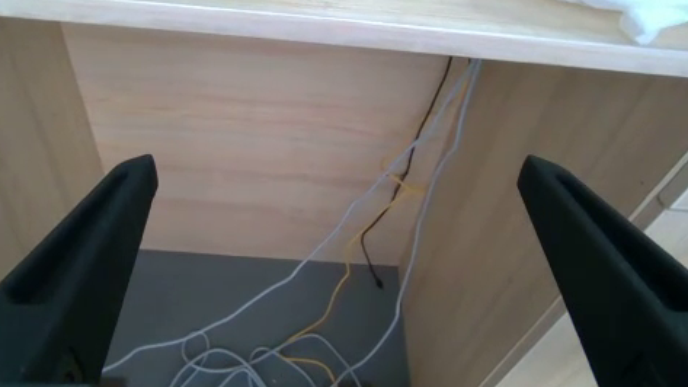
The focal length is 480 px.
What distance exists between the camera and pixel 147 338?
3.740 feet

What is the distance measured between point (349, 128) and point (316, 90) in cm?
11.3

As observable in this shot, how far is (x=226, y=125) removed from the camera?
99.8 centimetres

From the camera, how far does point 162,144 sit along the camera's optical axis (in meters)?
1.027

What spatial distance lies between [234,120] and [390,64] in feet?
1.080

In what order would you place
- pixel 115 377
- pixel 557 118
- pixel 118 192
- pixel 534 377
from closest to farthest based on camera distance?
1. pixel 118 192
2. pixel 557 118
3. pixel 534 377
4. pixel 115 377

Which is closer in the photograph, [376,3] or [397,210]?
[376,3]

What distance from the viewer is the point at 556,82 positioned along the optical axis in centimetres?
65.1

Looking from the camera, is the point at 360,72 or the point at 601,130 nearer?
the point at 601,130

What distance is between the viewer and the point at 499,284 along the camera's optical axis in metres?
0.772

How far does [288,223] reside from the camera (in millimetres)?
1219

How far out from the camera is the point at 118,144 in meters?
1.020

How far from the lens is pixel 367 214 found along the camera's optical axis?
1203mm

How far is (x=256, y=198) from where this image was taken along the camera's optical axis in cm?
115.3

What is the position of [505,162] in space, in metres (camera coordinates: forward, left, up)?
(0.775, -0.248, 0.048)

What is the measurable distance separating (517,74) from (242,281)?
834mm

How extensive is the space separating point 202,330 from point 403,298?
1.663 feet

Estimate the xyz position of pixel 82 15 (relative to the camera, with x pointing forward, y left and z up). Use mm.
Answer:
(303, 169, 115)

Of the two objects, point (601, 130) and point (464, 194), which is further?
point (464, 194)

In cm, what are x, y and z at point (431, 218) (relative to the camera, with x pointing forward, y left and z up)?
(109.6, -19.1, -5.7)

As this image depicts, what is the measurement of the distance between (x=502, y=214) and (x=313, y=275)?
2.112ft

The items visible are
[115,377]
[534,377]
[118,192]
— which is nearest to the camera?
[118,192]

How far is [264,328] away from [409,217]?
0.447 metres
